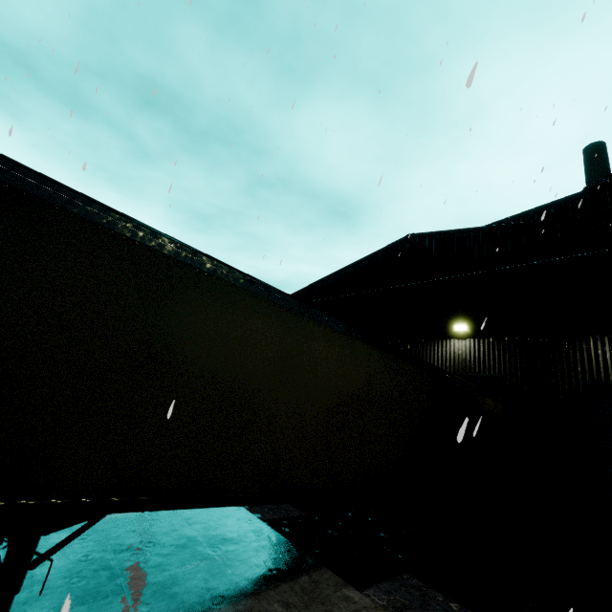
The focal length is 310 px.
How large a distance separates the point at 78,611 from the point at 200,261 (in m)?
3.91

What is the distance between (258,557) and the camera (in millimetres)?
4531

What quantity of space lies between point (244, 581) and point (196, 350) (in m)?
3.10

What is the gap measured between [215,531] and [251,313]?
3880 millimetres

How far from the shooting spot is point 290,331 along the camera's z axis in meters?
4.64

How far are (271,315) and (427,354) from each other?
10.5m

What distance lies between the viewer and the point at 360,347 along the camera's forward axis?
5730mm

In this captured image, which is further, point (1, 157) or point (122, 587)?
point (122, 587)

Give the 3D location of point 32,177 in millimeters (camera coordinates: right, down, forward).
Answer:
(-2534, -1194, 2840)

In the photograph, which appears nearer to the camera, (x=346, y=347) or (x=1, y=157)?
(x=1, y=157)

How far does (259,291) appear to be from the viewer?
4328 mm

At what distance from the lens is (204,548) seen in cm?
460

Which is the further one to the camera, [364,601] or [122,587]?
[364,601]

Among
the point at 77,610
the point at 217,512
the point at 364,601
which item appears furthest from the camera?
the point at 217,512

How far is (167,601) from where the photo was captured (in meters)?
3.47

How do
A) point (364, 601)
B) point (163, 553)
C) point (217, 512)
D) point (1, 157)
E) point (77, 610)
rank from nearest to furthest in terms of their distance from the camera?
point (1, 157) → point (77, 610) → point (364, 601) → point (163, 553) → point (217, 512)

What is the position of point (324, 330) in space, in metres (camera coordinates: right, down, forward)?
(0.31, 0.41, 5.13)

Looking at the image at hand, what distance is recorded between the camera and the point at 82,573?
3742mm

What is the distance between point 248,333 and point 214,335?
48 centimetres

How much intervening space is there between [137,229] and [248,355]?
6.57 feet

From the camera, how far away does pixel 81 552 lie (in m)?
4.14

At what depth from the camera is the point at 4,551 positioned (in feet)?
13.0

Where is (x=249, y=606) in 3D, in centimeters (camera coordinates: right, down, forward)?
(-66, 348, 354)
